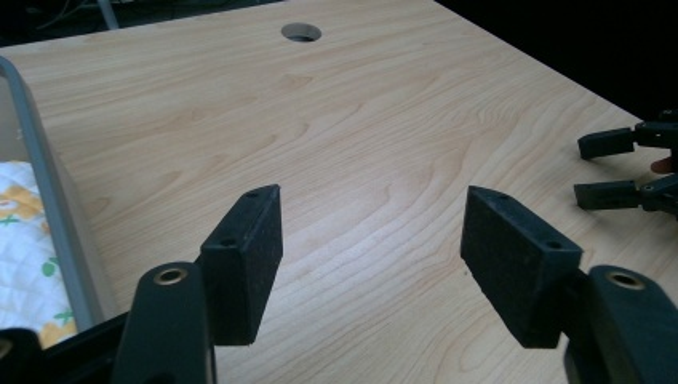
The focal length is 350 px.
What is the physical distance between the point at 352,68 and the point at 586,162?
0.26 metres

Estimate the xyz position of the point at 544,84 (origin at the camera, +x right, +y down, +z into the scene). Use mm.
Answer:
(249, -131, 418)

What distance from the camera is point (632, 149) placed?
1.015ft

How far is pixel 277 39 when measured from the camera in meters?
0.41

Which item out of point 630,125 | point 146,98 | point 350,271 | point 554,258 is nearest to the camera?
point 554,258

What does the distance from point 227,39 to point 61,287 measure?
1.047ft

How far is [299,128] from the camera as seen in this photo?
0.31 metres

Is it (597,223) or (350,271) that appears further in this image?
(597,223)

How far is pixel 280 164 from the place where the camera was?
28.3 centimetres

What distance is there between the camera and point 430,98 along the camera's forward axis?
14.53 inches

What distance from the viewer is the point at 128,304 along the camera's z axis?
0.20m

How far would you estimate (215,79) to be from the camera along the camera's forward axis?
1.130 feet

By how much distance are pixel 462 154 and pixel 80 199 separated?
0.31 metres

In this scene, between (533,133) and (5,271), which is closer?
(5,271)

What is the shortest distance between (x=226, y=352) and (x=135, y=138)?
192 millimetres

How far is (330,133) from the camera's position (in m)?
0.31

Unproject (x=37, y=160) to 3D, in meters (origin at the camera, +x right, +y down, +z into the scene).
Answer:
(-0.128, -0.013, 0.146)

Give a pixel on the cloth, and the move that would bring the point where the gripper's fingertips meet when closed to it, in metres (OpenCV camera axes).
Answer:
(23, 240), offset (-0.167, 0.017, 0.058)
